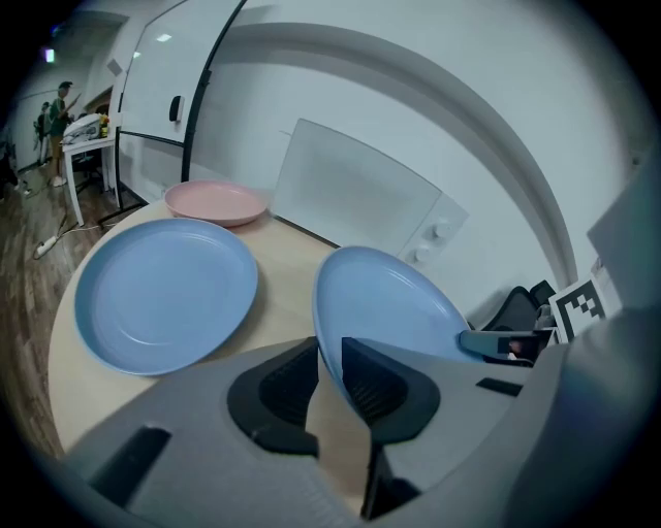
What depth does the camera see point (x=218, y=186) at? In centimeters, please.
37.3 cm

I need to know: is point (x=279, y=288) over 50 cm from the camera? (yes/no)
no

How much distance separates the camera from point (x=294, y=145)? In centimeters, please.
29.8 cm

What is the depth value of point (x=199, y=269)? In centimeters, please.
19.2 cm

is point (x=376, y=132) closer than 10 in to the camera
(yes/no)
no

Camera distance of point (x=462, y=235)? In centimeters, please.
67.3 cm

